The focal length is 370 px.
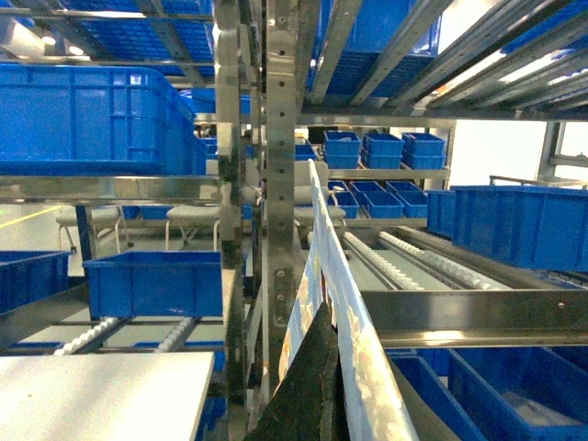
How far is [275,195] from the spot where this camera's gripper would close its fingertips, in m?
0.578

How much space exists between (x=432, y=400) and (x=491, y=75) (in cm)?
91.5

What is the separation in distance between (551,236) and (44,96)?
98.1cm

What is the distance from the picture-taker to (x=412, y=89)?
1107mm

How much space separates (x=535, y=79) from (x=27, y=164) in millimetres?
1210

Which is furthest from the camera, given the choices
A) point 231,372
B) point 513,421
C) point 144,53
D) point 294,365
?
point 144,53

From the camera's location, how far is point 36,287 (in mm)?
1220

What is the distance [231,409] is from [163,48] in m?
0.949

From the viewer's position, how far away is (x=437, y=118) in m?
1.341

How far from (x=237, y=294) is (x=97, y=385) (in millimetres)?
279

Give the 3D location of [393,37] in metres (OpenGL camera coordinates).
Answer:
(0.198, 0.414, -0.792)

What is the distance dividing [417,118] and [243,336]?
102.1cm

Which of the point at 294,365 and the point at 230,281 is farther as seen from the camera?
the point at 230,281

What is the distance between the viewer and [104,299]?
1.126 metres

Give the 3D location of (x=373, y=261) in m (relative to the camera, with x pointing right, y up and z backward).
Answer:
(0.192, -0.086, -0.989)

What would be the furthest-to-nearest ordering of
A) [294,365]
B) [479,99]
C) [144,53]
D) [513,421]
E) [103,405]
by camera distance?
[479,99], [144,53], [513,421], [103,405], [294,365]

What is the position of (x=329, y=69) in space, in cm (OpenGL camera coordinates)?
(7.0, 40.4, -93.1)

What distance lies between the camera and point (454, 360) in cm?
120.4

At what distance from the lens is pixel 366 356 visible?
0.074 metres

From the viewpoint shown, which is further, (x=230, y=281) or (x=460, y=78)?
(x=460, y=78)

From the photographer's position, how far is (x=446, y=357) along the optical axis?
131.8 centimetres

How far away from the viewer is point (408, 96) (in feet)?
3.911

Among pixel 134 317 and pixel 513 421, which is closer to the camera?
pixel 513 421

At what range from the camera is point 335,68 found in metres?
1.005

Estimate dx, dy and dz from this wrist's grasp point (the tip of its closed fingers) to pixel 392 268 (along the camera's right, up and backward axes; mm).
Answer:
(206, -71, -774)

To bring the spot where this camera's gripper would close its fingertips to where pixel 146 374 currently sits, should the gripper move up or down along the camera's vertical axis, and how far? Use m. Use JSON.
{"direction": "down", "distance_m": 0.239}

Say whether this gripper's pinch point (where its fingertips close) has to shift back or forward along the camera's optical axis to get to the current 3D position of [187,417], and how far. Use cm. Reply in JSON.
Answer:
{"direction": "forward", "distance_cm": 46.4}
